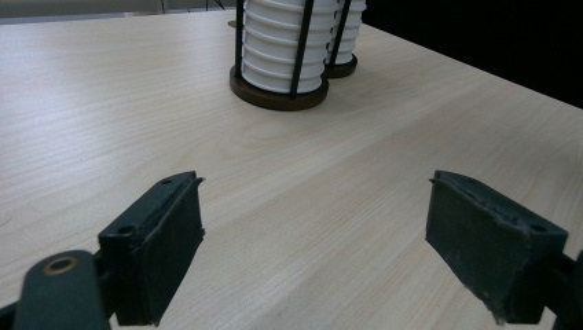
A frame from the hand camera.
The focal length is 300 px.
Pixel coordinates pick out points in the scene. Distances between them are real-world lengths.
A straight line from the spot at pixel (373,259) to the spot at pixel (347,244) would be 17 mm long.
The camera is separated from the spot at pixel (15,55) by 304 mm.
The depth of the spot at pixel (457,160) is 271 mm.
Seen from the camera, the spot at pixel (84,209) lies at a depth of 176 mm.
